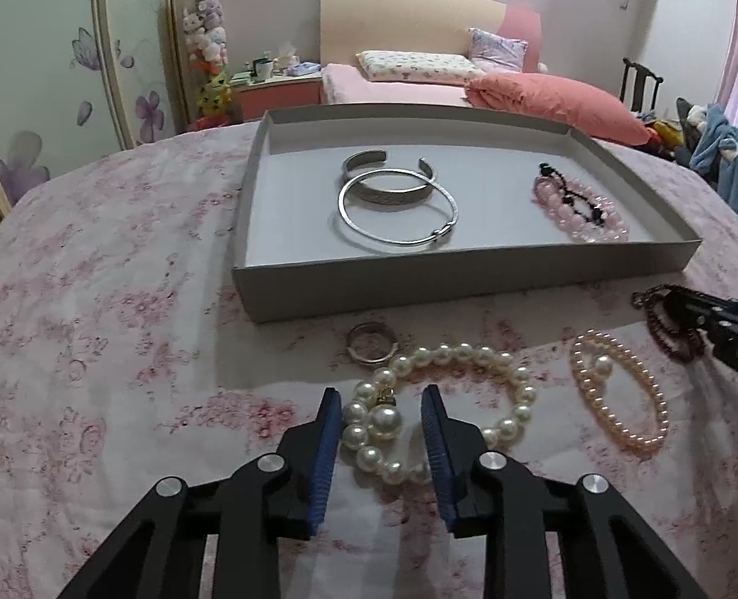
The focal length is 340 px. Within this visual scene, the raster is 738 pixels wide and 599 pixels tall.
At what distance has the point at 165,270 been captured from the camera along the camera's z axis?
0.580ft

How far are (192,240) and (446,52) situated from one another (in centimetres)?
226.0

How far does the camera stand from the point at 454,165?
0.264 metres

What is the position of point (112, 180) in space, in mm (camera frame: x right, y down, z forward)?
(-260, -122, 262)

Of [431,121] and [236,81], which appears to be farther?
[236,81]

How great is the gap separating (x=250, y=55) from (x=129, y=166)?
1.948 m

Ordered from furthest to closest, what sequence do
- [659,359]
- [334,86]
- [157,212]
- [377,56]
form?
[377,56] > [334,86] > [157,212] > [659,359]

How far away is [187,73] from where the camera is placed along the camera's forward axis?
1509 millimetres

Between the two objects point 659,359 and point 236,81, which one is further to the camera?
point 236,81

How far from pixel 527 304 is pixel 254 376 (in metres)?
0.138

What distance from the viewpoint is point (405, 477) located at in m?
0.111

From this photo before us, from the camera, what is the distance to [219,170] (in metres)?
0.256

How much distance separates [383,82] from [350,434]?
1788 millimetres

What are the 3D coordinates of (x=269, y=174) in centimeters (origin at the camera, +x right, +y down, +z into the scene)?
(-7.6, -9.6, 24.3)

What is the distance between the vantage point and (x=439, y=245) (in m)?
0.193

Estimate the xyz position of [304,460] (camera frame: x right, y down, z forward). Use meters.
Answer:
(-0.016, 0.040, 0.078)

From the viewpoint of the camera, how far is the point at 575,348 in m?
0.147

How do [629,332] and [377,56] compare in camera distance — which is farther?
[377,56]

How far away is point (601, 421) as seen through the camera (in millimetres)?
123

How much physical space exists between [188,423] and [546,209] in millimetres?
262

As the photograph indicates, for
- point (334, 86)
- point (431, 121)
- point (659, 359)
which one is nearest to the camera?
point (659, 359)

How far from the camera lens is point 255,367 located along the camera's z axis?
139 millimetres

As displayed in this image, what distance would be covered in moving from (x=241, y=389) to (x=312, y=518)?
80 millimetres
